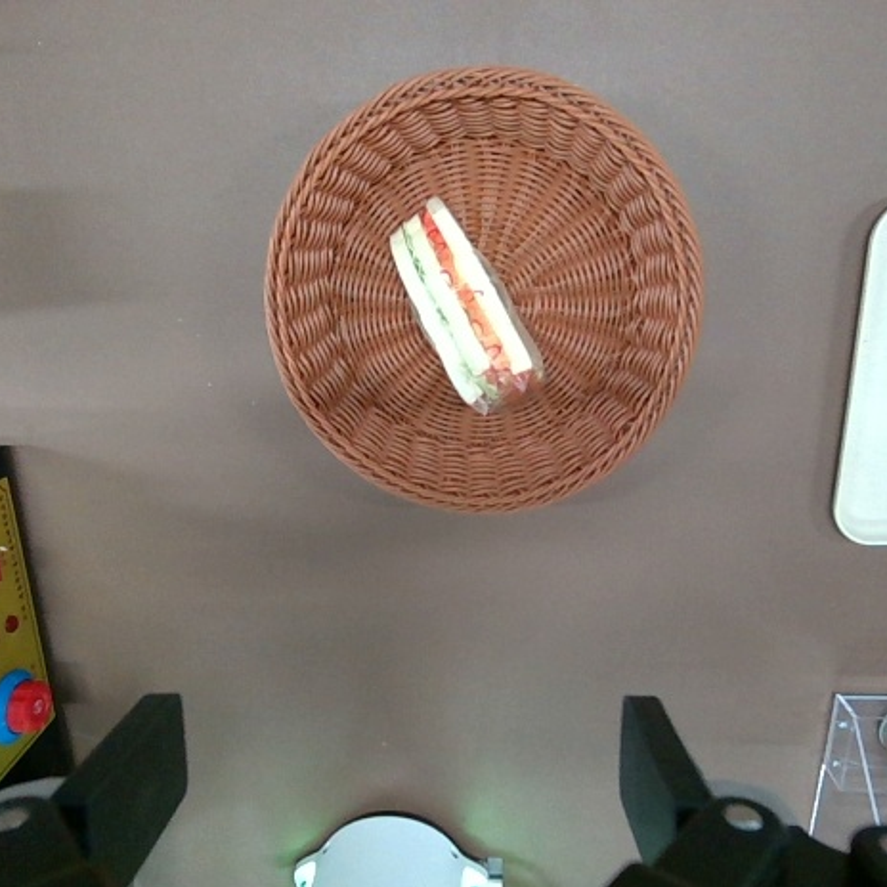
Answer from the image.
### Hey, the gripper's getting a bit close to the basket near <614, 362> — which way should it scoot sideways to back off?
left

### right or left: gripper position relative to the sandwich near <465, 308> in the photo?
left

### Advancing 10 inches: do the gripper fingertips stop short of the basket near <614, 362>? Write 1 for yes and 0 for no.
1

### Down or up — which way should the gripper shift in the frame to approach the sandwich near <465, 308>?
up

